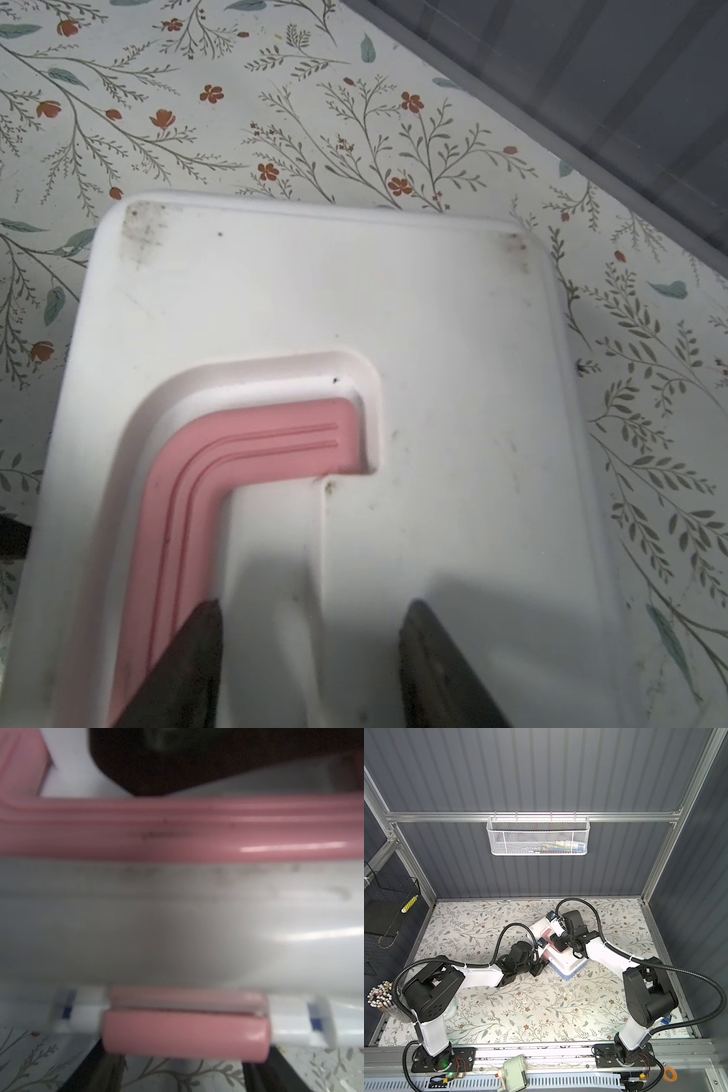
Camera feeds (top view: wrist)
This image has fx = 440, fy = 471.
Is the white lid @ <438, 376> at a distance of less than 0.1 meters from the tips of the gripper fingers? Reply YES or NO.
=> YES
